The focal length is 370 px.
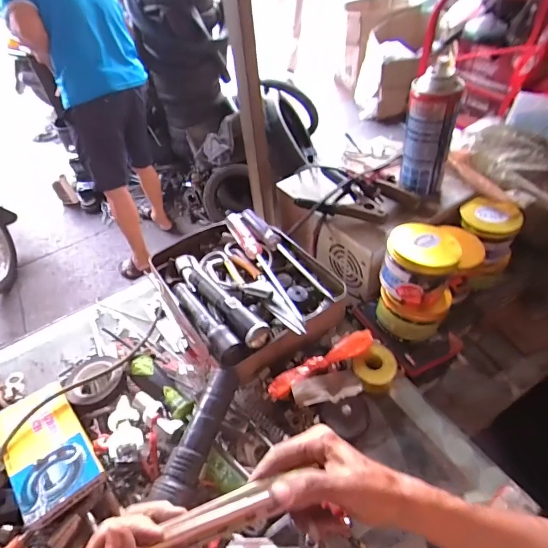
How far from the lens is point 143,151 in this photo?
1846mm

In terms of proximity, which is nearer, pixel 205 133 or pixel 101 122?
pixel 101 122

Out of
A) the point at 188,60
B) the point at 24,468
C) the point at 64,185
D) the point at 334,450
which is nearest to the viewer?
the point at 334,450

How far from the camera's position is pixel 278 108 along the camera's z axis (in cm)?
223.1

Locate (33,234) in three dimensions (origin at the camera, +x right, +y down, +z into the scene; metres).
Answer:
(-1.465, -0.241, 2.257)

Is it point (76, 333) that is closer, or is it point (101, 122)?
point (76, 333)

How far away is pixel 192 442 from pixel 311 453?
13.2cm

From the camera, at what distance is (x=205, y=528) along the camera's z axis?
0.956 ft

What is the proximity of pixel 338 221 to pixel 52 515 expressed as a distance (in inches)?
18.96

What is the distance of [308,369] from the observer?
17.28 inches

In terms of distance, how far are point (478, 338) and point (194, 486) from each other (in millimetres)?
485

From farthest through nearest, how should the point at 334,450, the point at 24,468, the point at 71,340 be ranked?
the point at 71,340 → the point at 24,468 → the point at 334,450

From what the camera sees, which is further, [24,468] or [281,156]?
[281,156]

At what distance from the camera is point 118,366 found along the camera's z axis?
0.460 meters

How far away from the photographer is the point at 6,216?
206.9 cm

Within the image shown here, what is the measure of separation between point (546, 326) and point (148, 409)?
0.665m

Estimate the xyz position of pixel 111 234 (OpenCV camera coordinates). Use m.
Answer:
(-1.001, -0.241, 2.279)

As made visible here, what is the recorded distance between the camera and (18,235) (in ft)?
7.249

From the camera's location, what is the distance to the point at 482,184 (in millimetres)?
570

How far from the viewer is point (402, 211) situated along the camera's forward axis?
0.560m

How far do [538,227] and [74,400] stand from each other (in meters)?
0.725

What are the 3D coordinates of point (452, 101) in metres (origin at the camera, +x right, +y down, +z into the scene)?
(0.229, -0.222, 0.477)

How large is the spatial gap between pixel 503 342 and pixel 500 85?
73.1 centimetres
